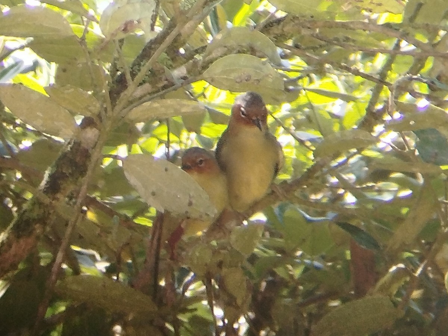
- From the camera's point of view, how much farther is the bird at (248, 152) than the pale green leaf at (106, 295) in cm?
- About 13.7 cm.
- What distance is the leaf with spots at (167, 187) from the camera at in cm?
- About 43.4 cm.
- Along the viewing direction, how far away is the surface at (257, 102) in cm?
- About 59.4 cm.
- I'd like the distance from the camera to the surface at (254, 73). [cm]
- About 42.7 cm.
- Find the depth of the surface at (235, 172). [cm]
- About 59.5 cm.
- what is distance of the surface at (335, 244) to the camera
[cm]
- About 58.0 cm.
